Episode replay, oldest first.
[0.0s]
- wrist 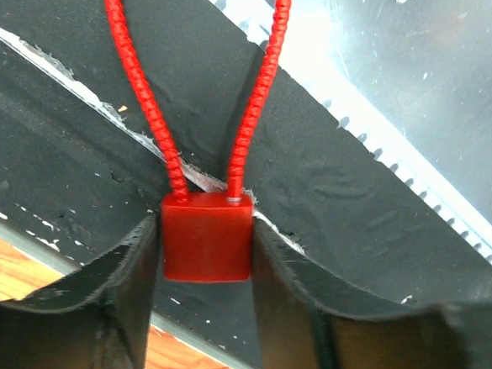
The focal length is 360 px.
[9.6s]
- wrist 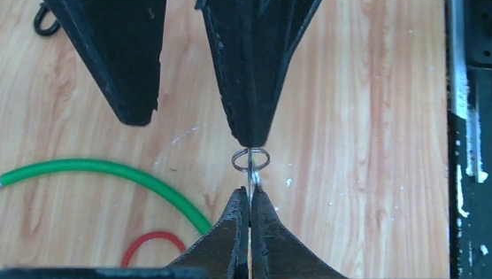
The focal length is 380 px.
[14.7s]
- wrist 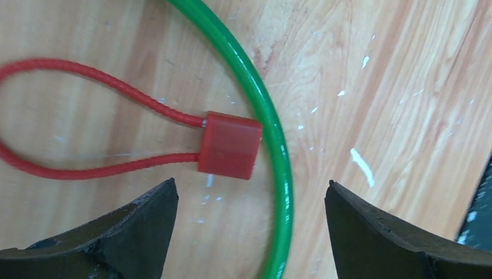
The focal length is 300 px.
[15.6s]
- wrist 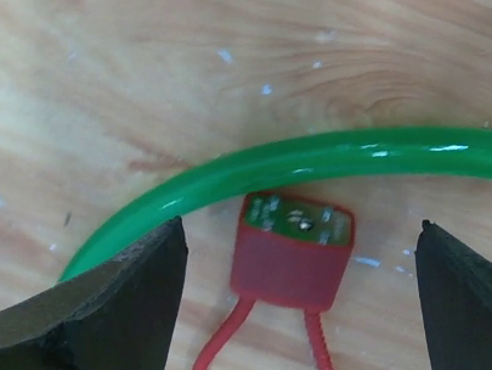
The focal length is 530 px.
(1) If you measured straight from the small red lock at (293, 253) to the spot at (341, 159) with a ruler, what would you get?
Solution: ~0.032 m
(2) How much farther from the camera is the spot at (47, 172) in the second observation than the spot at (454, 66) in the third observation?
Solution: 0.131 m
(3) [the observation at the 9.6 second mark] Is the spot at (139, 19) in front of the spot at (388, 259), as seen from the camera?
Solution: yep
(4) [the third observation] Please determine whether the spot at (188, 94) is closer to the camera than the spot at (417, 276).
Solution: nope
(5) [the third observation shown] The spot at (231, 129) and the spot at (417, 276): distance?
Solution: ~0.116 m
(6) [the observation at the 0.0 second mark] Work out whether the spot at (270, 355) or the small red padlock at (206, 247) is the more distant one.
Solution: the small red padlock at (206, 247)
